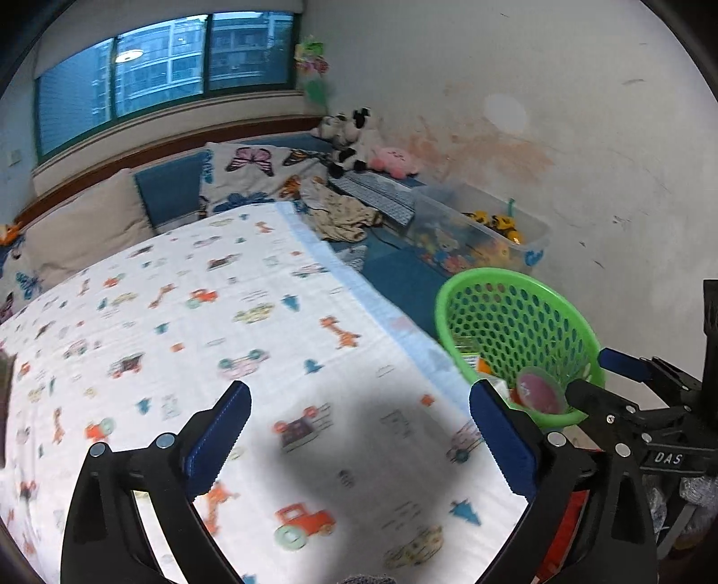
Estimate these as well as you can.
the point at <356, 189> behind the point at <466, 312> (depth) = 75.1 centimetres.
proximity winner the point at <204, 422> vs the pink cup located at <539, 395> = The point at <204, 422>.
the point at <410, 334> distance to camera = 29.6 centimetres.
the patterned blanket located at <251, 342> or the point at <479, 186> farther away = The point at <479, 186>.
